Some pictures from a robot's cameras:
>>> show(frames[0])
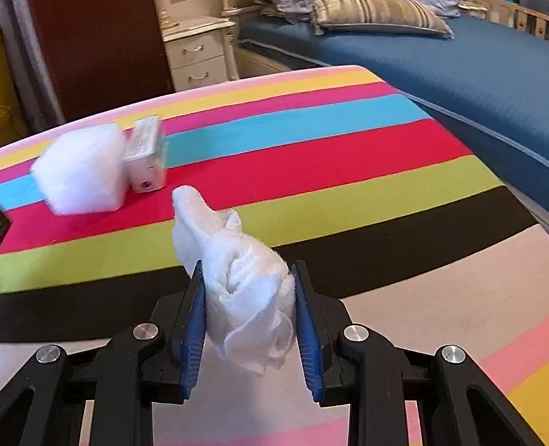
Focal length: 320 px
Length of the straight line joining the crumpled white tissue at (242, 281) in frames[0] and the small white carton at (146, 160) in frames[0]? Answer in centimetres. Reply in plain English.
About 16.2 centimeters.
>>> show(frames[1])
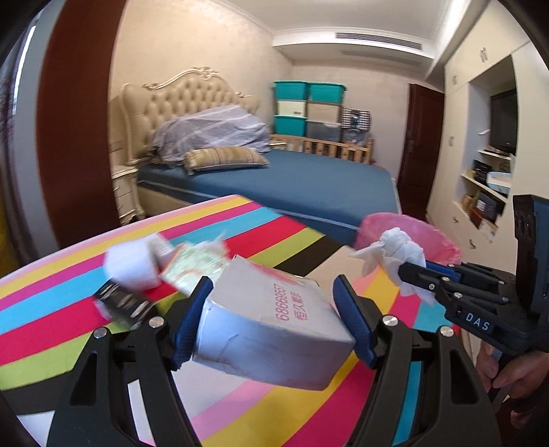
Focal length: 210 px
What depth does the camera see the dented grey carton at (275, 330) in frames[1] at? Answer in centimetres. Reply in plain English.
Maybe 7.2 centimeters.
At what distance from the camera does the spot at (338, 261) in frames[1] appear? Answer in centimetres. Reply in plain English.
33.8 centimeters, roughly.
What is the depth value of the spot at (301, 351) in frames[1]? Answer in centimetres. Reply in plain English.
Maybe 7.4 centimeters.
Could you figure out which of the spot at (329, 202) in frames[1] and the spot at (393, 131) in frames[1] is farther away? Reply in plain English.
the spot at (393, 131) in frames[1]
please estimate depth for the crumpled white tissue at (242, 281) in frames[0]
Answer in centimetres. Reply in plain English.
Roughly 10.7 centimeters from the viewpoint.
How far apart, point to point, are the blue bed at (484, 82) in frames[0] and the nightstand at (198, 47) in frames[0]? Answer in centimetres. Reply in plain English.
Around 125.5 centimeters, point to point.
